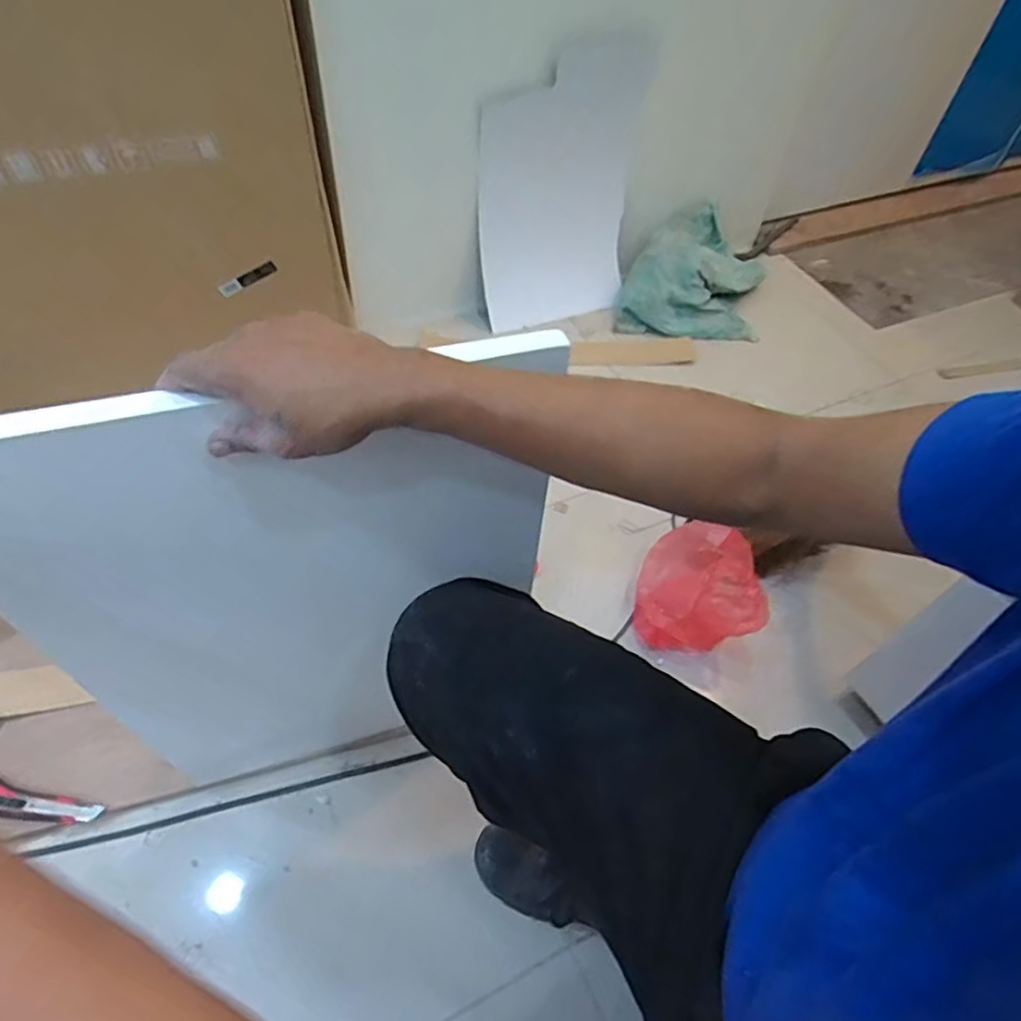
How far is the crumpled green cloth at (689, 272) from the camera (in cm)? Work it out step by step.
Opposite edges: (624, 275), (765, 275)
Actual size: about 33.9 cm
Apparent size = 765 - 624 = 141 px
Focal length: about 640 px
Depth = focal length * actual size / apparent size = 640 * 33.9 / 141 = 153.9 cm
